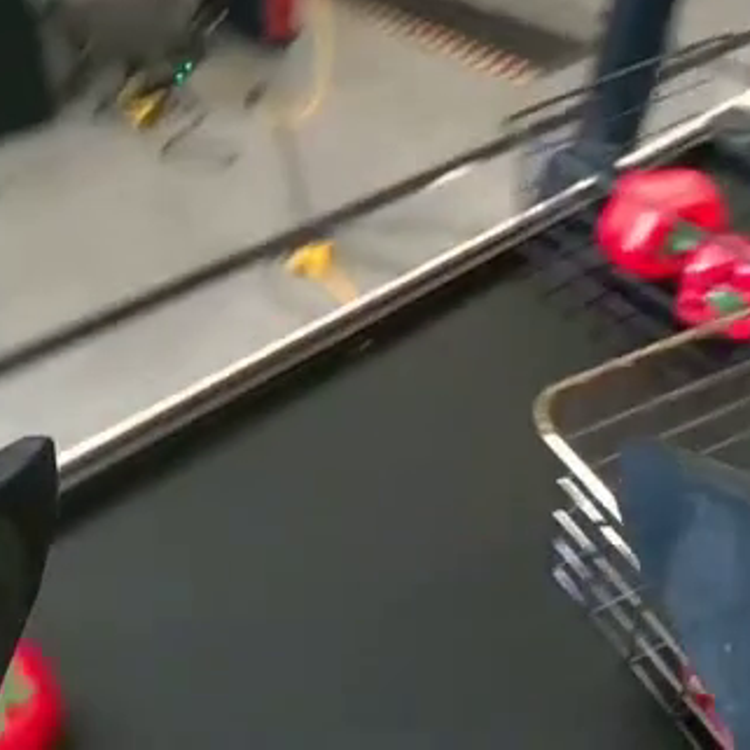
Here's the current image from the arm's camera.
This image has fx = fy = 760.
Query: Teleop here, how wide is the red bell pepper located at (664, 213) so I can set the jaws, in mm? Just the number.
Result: 90
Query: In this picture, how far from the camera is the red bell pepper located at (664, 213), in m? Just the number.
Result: 0.548
